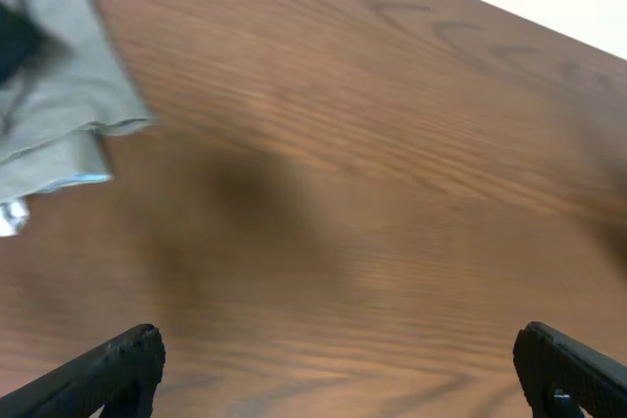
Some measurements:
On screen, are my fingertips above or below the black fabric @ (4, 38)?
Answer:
below
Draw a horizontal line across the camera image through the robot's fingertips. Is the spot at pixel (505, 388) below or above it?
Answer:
below
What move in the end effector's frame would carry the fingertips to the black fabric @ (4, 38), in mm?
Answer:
199 millimetres to the left, 66 millimetres up, 173 millimetres forward
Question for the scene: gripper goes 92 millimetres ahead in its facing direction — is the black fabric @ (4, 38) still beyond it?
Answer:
yes
